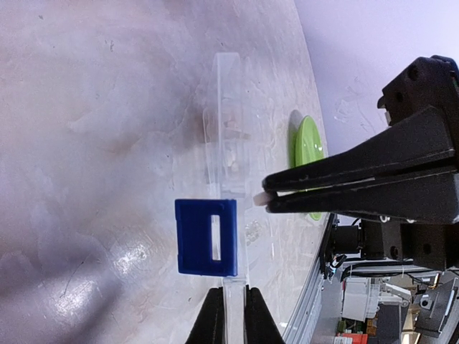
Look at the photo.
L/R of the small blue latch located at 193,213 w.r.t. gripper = Left
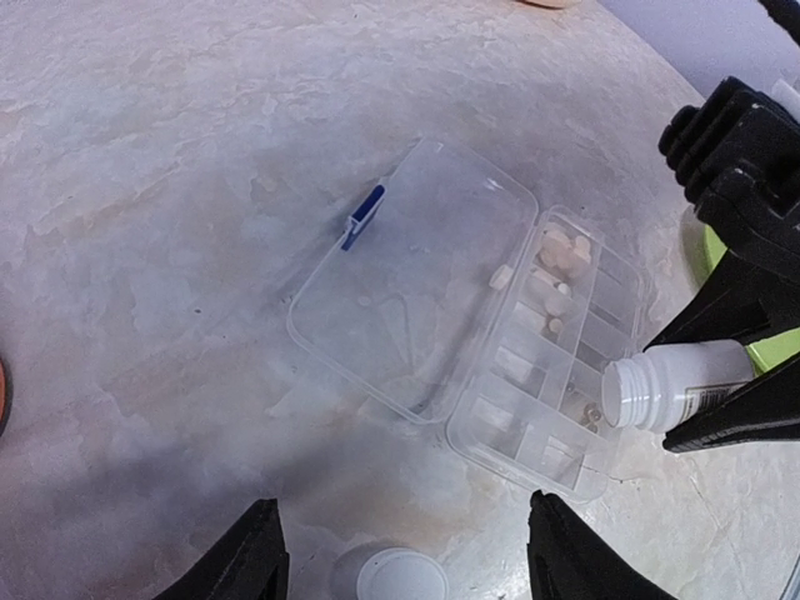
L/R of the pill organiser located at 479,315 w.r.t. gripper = Right
